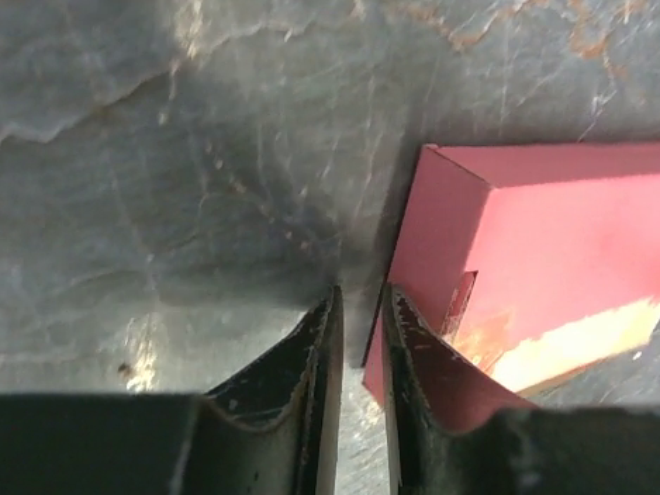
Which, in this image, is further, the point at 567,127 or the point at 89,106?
the point at 567,127

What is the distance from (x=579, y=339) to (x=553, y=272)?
0.146 ft

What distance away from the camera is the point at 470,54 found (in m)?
0.129

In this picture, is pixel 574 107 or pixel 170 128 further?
pixel 574 107

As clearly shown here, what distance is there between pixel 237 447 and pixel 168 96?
75 mm

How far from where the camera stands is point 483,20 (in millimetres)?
126

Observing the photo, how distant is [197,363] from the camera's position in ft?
0.463

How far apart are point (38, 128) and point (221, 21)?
3.6cm

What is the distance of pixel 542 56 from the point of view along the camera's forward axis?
0.141 metres

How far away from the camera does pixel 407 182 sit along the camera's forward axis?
0.142 metres

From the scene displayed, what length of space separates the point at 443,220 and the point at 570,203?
35 millimetres

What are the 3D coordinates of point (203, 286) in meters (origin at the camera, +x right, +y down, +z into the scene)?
(-0.029, 0.009, 0.129)

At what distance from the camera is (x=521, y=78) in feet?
0.464

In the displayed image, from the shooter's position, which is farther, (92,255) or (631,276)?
(631,276)

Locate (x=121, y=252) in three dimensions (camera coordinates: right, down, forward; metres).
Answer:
(-0.042, 0.001, 0.114)

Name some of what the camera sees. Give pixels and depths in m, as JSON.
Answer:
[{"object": "box", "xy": [572, 228], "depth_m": 0.143}]

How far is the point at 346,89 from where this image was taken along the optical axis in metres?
0.118

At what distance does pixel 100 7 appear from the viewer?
89 mm
